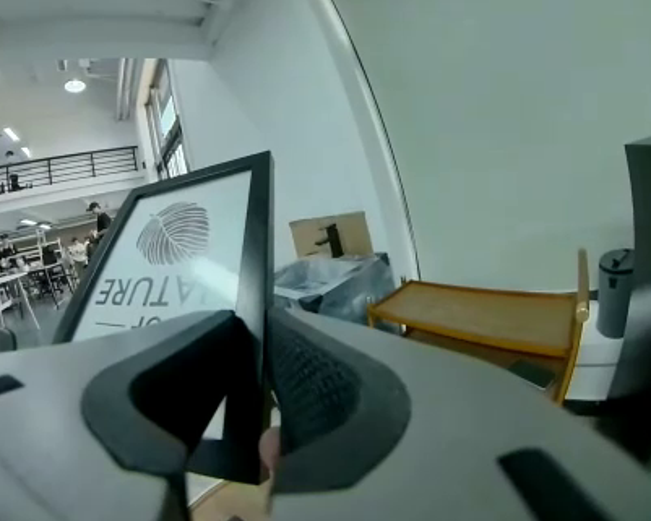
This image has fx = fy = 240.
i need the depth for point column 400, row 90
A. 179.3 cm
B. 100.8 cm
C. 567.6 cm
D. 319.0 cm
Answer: B. 100.8 cm
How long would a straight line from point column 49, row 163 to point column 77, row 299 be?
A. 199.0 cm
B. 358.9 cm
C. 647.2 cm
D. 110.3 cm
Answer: C. 647.2 cm
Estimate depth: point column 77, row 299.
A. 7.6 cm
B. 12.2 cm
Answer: B. 12.2 cm
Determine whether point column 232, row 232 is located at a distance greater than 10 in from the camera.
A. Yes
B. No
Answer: B. No
